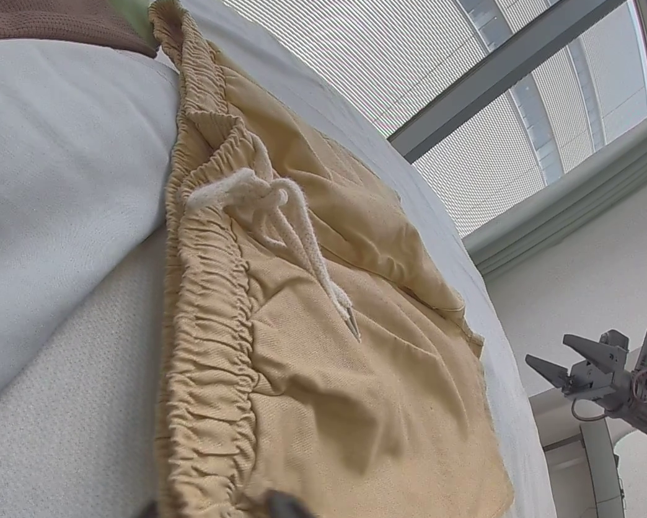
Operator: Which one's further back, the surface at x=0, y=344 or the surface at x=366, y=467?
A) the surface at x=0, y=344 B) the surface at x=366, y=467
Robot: B) the surface at x=366, y=467
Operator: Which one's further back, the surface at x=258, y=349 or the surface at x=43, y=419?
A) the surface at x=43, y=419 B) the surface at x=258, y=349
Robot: B) the surface at x=258, y=349
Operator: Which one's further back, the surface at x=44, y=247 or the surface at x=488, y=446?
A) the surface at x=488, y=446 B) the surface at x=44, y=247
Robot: A) the surface at x=488, y=446
